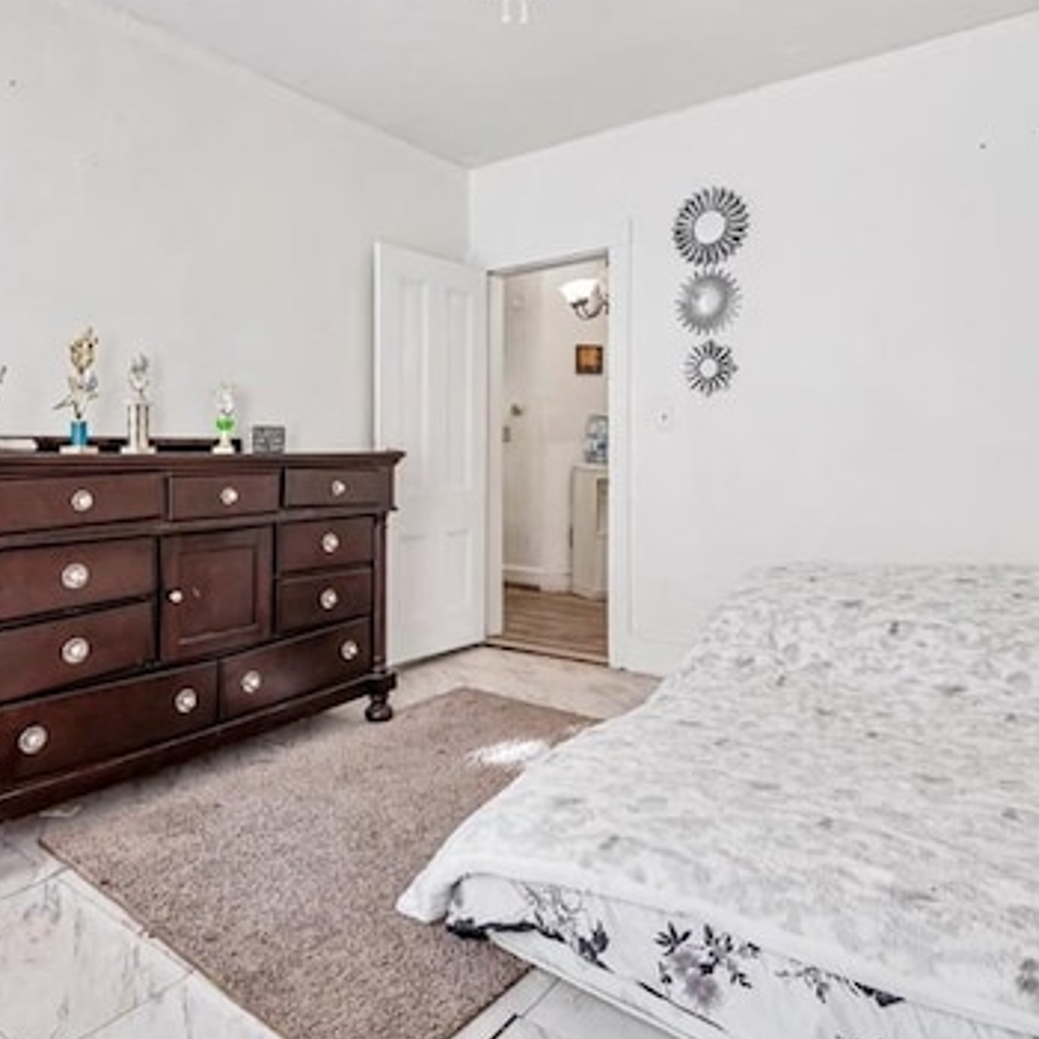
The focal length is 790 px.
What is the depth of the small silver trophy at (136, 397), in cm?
251.0
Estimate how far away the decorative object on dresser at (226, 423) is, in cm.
284.7
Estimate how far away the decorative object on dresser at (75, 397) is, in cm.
244.1
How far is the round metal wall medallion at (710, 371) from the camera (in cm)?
346.9
